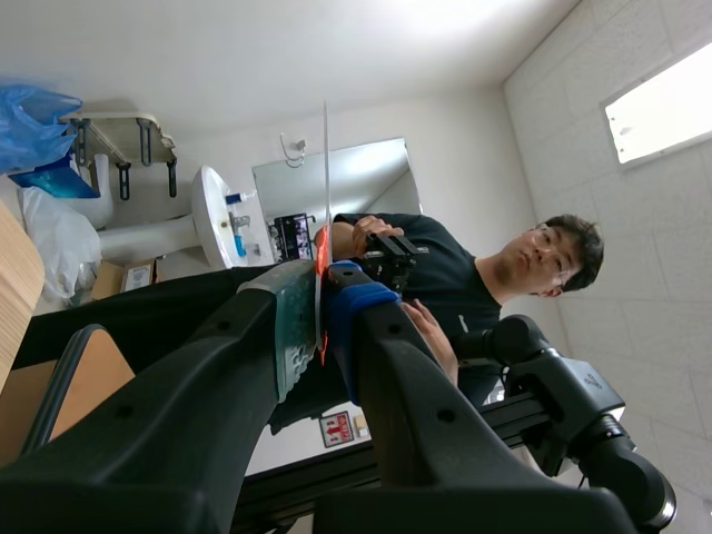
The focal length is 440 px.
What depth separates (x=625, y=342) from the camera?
197.9cm

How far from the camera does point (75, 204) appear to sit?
194.9cm

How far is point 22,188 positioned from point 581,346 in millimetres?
2758

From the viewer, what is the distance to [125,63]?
5.202ft

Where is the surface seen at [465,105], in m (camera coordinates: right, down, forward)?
(0.586, -0.911, 2.481)

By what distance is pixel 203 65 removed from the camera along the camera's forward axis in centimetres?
169.6

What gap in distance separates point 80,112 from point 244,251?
39.16 inches

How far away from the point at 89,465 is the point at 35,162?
2.00 metres

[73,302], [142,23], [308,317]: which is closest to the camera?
[308,317]

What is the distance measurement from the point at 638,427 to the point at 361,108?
7.036ft

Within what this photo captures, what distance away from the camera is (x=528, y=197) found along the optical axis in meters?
2.52

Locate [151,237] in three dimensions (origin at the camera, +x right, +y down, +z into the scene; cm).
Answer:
(-104.8, -13.3, 214.7)

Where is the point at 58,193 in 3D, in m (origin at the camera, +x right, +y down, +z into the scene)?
(-1.322, -0.309, 1.864)

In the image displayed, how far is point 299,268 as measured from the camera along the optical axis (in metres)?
0.12

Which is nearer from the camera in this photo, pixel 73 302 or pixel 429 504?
pixel 429 504

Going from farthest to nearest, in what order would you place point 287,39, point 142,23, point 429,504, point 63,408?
point 287,39
point 142,23
point 63,408
point 429,504

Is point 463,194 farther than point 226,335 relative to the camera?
Yes

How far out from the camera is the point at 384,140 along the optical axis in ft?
8.06

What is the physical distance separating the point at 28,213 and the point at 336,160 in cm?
150.0

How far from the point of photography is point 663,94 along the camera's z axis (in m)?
1.46

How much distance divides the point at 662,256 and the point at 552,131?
2.658 feet

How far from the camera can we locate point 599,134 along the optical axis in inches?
71.54
